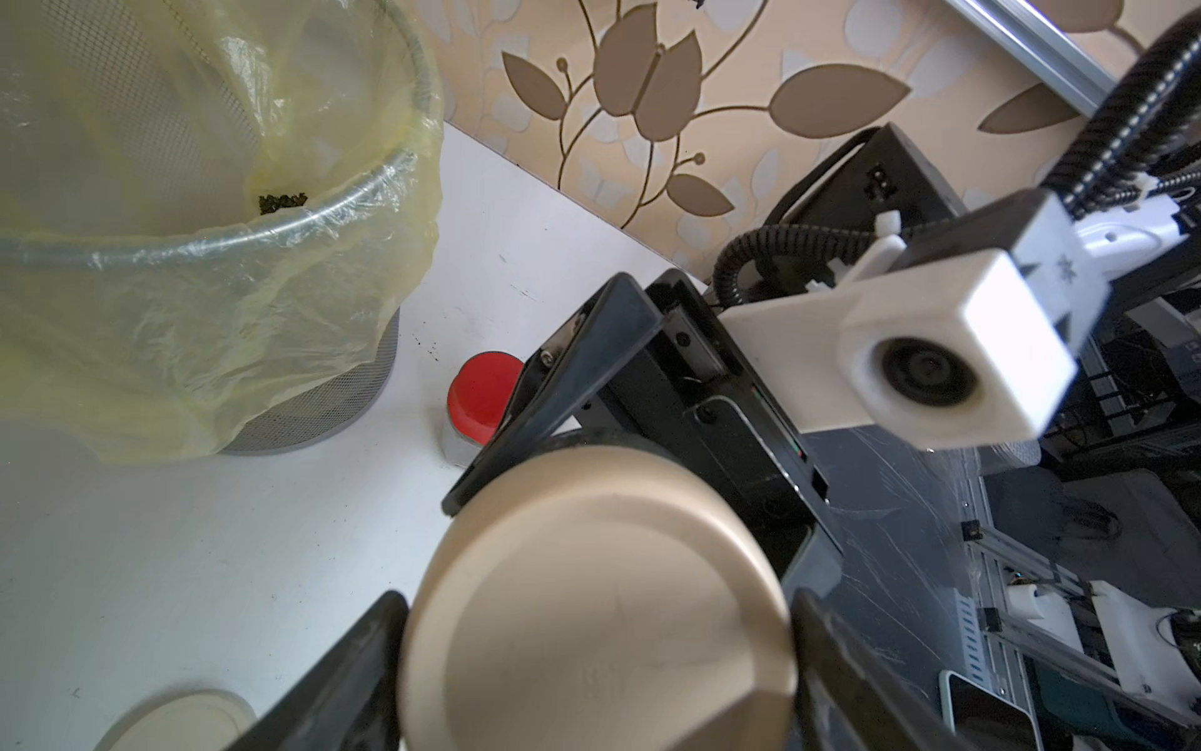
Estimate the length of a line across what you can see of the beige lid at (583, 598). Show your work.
True span ~ 7.2 cm
Edge pixels: (416, 598), (784, 598)
Span in the image = 784 - 416 = 368 px
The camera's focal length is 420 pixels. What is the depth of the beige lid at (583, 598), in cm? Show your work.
Depth = focal length * true span / span in the image = 420 * 7.2 / 368 = 8.2 cm
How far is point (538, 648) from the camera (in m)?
0.080
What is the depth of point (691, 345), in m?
0.162
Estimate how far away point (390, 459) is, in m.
0.405
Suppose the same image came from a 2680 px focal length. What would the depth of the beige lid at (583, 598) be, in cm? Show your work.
Depth = focal length * true span / span in the image = 2680 * 7.2 / 368 = 52.4 cm
